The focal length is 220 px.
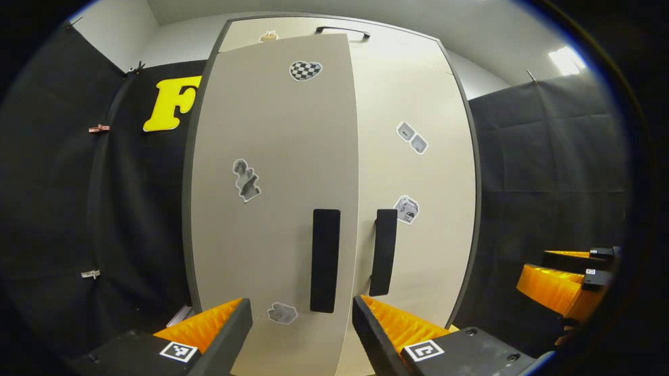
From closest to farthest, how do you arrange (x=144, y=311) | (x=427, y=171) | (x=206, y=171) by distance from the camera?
(x=206, y=171) < (x=427, y=171) < (x=144, y=311)

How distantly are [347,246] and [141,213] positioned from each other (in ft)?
2.869

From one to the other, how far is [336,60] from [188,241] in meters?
0.387

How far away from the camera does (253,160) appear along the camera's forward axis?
0.271 meters

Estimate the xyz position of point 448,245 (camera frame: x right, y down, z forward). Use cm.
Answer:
(20.9, 11.2, 34.0)

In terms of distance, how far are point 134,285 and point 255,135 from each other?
981mm

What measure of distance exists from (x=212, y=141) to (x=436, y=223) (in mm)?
378

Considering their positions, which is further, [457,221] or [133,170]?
[133,170]

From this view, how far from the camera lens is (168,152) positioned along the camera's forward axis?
698 millimetres

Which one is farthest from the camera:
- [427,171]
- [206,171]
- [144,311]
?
[144,311]

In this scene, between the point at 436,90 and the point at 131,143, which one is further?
the point at 131,143

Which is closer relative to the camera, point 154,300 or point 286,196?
point 286,196

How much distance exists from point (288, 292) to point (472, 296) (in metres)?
1.130

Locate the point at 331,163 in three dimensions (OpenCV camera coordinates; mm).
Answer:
(-3, -37, 284)

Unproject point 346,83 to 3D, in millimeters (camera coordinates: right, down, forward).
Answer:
(24, -177, 291)

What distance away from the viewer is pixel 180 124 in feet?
2.388

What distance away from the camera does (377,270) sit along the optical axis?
0.251 metres

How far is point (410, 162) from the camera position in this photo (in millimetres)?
322

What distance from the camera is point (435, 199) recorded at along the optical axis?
1.108 ft

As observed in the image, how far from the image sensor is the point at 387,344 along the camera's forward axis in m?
0.079

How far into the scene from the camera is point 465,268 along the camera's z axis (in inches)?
13.63

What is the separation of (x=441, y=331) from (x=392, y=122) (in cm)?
31.1

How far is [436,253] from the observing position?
33.2cm
